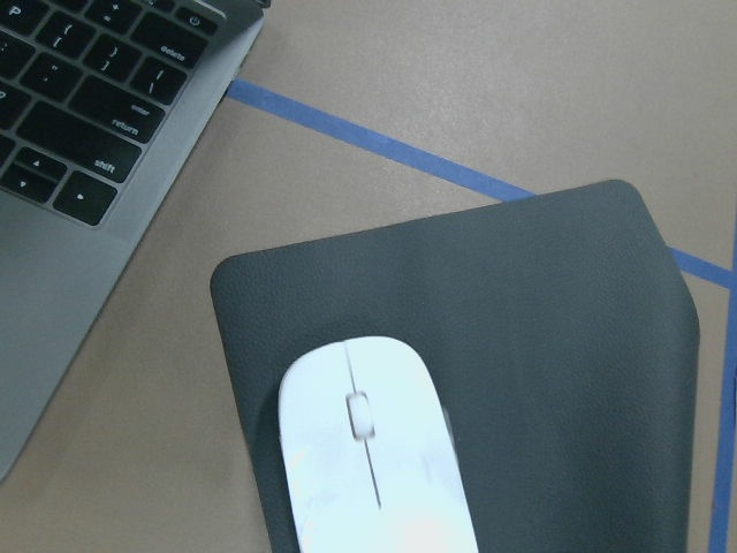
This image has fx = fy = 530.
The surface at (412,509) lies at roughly 18.4 cm from the camera.
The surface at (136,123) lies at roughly 20.8 cm from the camera.
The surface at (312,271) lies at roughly 22.0 cm from the camera.
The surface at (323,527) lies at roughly 17.8 cm from the camera.
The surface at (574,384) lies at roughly 23.9 cm from the camera.
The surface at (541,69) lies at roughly 27.4 cm from the camera.
